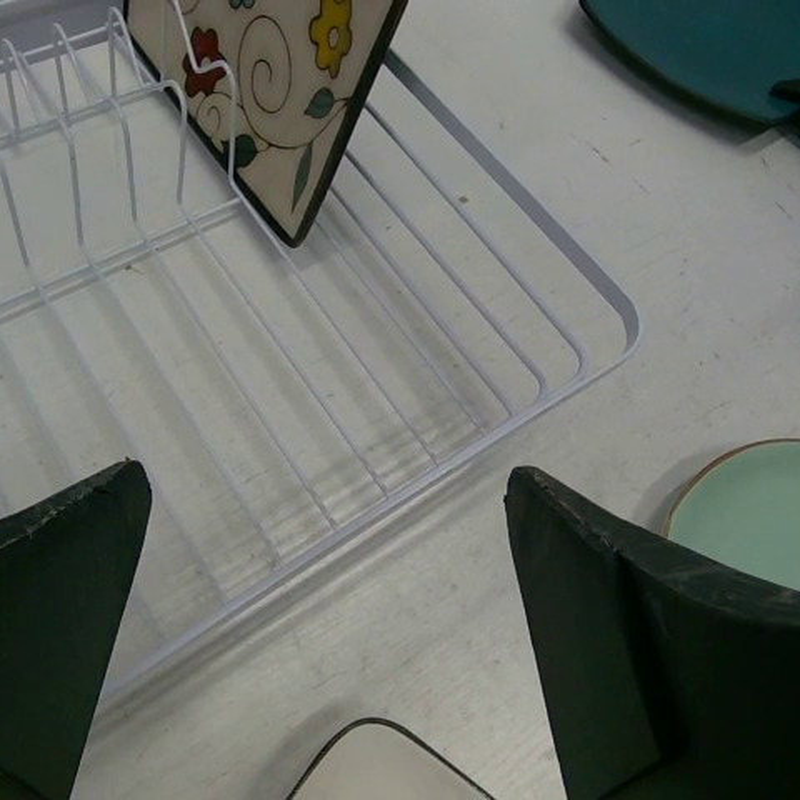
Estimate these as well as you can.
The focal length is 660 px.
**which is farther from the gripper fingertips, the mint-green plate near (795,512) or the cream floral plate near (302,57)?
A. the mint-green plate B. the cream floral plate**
A

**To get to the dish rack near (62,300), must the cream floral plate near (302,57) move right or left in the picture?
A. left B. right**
A

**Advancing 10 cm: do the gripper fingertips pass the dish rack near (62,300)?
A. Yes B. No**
B

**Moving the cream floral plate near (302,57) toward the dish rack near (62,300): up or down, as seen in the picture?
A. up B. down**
B

